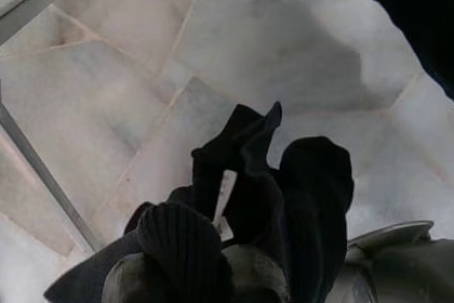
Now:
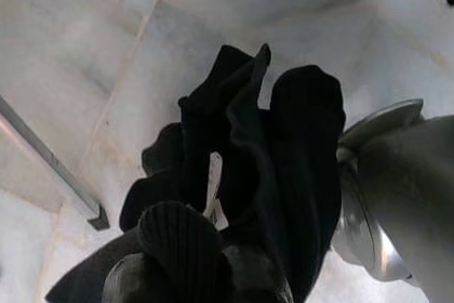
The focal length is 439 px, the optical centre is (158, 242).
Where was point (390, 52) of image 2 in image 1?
[399, 158]
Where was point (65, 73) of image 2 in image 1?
[95, 127]
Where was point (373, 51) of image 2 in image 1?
[384, 155]
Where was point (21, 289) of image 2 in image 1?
out of view
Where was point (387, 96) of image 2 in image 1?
[392, 198]
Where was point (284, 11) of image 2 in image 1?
[307, 106]
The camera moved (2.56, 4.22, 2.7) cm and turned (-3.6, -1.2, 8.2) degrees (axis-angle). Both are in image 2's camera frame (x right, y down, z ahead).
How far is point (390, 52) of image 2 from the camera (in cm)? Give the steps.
Match in image 1: (399, 158)
Lens distortion: small
Without the rotation = (399, 158) rotated by (3.6, 1.2, -8.2) degrees = (398, 93)
Shift in y = 93 - 52 = 41 px
Pixels from centre = 93 - 242 = -149 px
Depth = (focal length × move down - pixels from centre × move ahead) / shift = (439 × 4.22 - (-149) × 2.7) / 41 = (1852.58 - (-402.3)) / 41 = 2254.88 / 41 = 55.0 cm
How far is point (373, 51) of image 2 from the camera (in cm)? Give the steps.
Match in image 1: (384, 155)
Lens distortion: small
Without the rotation = (384, 155) rotated by (3.6, 1.2, -8.2) degrees = (383, 92)
Shift in y = 92 - 51 = 41 px
Pixels from centre = 92 - 242 = -150 px
Depth = (focal length × move down - pixels from centre × move ahead) / shift = (439 × 4.22 - (-150) × 2.7) / 41 = (1852.58 - (-405)) / 41 = 2257.58 / 41 = 55.1 cm
